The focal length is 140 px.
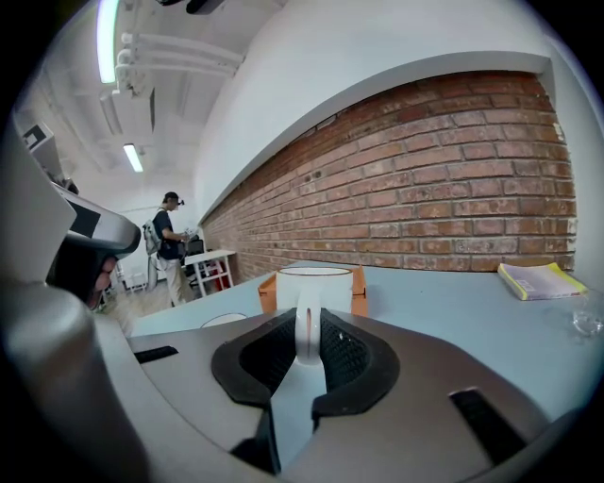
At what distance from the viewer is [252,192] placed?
1.12m

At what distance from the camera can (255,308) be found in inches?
14.16

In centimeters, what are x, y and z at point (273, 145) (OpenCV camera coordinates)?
(-17.8, -51.0, 67.3)

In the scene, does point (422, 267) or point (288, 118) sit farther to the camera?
point (288, 118)

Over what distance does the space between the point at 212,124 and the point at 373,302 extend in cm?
260.4

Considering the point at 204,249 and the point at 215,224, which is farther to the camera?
the point at 204,249

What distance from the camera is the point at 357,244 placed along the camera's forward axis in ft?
1.87

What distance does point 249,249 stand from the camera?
4.391ft

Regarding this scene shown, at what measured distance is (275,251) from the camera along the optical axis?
1016mm

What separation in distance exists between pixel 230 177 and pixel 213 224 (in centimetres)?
176.4

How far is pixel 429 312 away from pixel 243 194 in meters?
1.45

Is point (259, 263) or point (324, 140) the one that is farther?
point (259, 263)

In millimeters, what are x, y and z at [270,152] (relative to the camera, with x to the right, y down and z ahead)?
(-210, -516, 742)

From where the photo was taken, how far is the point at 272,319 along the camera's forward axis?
0.09m

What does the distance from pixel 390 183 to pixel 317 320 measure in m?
0.52

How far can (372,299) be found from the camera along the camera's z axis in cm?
32.1

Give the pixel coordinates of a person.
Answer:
(171, 246)

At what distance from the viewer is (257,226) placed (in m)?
1.16
